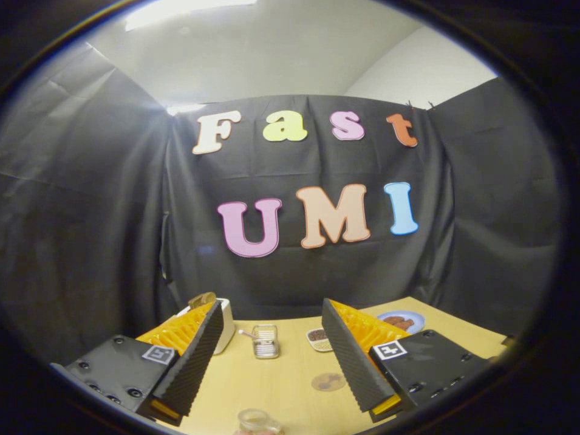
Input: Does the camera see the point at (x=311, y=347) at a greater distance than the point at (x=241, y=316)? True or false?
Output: false
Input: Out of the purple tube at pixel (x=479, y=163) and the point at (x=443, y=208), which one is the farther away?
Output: not in frame
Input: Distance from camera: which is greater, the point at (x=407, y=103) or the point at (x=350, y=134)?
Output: the point at (x=407, y=103)
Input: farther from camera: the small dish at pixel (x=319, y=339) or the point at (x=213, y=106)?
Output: the point at (x=213, y=106)
